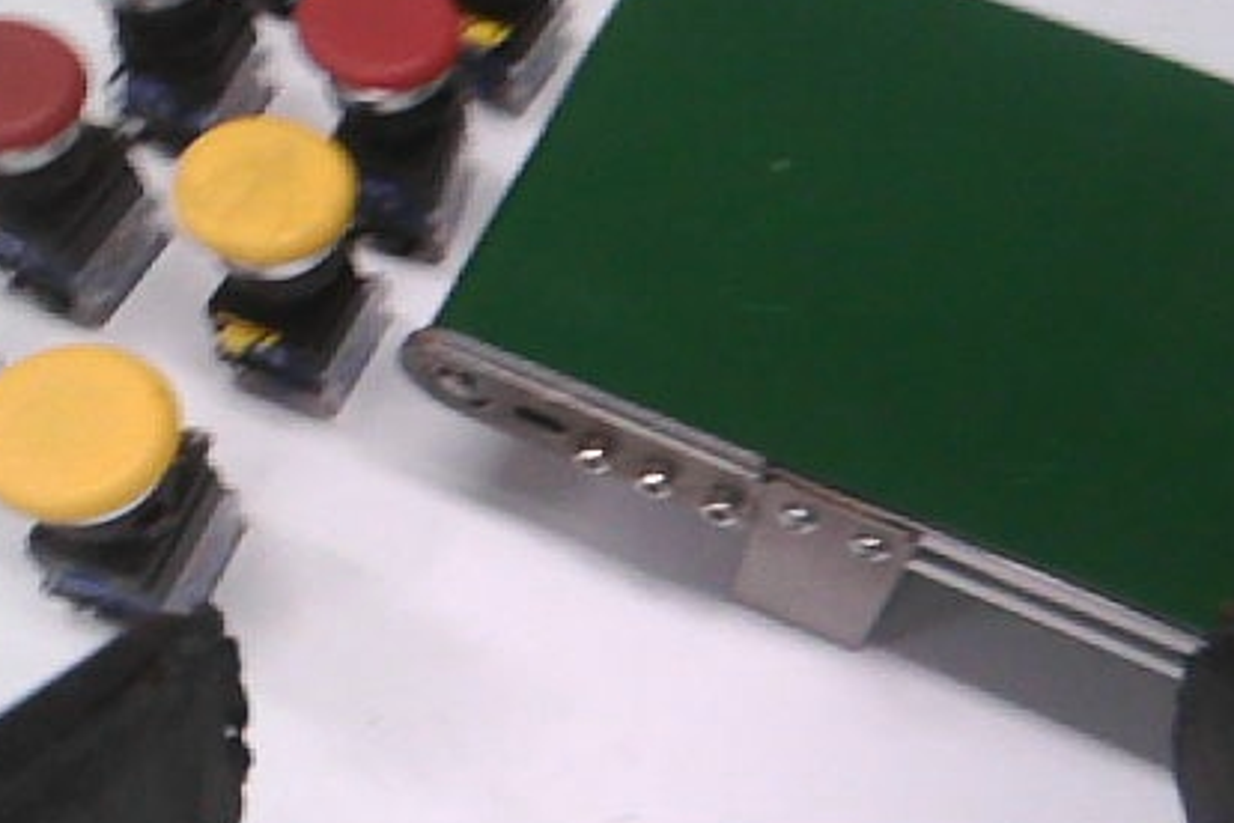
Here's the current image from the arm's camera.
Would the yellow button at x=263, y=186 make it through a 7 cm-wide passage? Yes.
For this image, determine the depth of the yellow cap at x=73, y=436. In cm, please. About 28 cm.
